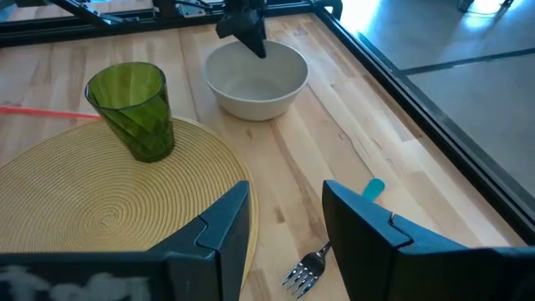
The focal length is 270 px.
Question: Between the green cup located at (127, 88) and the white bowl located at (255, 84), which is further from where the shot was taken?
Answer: white bowl

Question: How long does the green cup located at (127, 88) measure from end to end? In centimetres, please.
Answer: 12.7

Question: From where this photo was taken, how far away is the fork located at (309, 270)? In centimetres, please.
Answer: 29.9

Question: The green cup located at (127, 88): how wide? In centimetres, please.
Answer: 8.1

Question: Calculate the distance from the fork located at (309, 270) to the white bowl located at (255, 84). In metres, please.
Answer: 0.334

